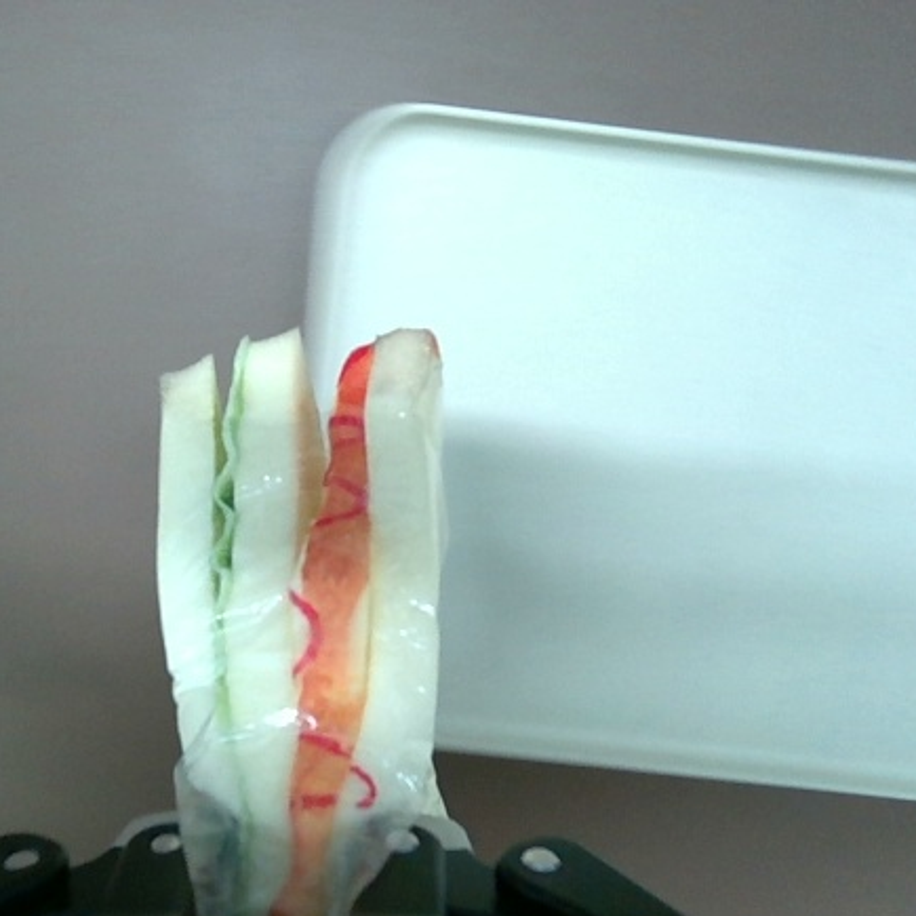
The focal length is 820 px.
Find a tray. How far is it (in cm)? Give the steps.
Location: (704, 443)
Endpoints: (648, 772), (717, 142)
Apparent size = √((717 - 648)² + (772 - 142)²) = 634 px
Actual size ≈ 27.3 cm
Distance from the camera = focal length × actual size / apparent size = 820 × 27.3 / 634 = 35.3 cm
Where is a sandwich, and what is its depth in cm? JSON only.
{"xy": [304, 632], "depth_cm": 11.8}
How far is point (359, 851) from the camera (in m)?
0.107
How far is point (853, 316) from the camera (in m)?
0.326
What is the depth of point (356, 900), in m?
0.101
